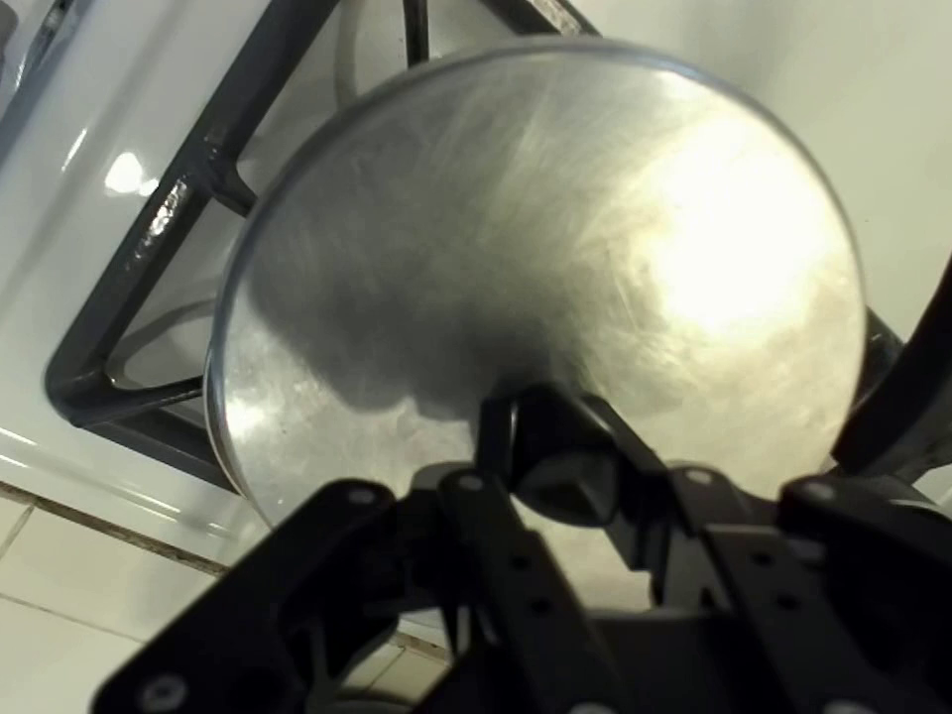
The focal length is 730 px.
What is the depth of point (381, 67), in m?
0.303
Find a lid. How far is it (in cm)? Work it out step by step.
Location: (555, 216)
Edge pixels: (223, 291), (854, 255)
Size in pixels = √((854 − 223)² + (291 − 255)²) = 632 px
Real size ≈ 14.1 cm
Distance = focal length × real size / size in pixels = 730 × 14.1 / 632 = 16.3 cm
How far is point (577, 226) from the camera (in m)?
0.157
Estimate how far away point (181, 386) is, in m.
0.300
